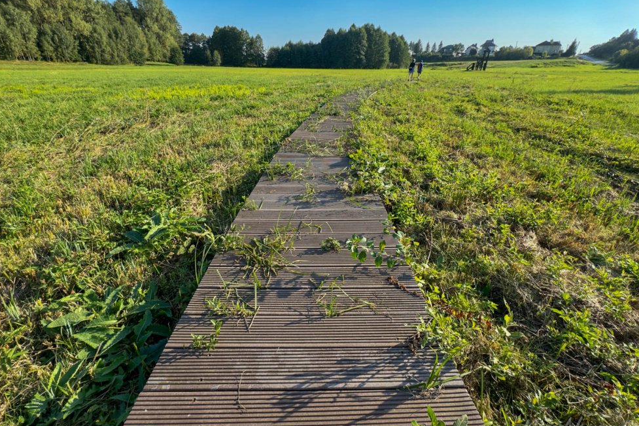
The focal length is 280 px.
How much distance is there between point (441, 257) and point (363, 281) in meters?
0.95

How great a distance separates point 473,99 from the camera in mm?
12069

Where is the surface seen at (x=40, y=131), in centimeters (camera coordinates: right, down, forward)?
(-581, -170, 575)

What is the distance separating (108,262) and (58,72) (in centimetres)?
3514

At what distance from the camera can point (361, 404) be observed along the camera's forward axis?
1184mm

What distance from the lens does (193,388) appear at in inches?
48.2

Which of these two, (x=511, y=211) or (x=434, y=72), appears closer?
(x=511, y=211)

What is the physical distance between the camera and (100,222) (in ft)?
9.29

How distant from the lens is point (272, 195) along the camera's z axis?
3192 millimetres

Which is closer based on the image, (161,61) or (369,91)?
(369,91)

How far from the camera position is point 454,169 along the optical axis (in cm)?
432

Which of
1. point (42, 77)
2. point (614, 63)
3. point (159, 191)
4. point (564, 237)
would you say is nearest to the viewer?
point (564, 237)

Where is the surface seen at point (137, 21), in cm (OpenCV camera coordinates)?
(-4810, -5018, 7348)

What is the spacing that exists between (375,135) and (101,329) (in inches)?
203

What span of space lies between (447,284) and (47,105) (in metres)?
11.5

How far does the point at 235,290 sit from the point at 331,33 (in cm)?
8951

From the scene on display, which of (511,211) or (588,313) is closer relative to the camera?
(588,313)

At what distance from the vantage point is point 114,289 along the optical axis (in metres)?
1.99

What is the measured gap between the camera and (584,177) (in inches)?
174

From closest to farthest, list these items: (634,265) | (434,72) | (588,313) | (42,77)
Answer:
(588,313), (634,265), (42,77), (434,72)

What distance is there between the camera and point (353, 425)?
1106 millimetres

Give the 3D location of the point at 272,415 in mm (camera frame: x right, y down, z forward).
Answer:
(-193, 823, 1123)

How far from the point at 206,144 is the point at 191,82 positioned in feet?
50.9
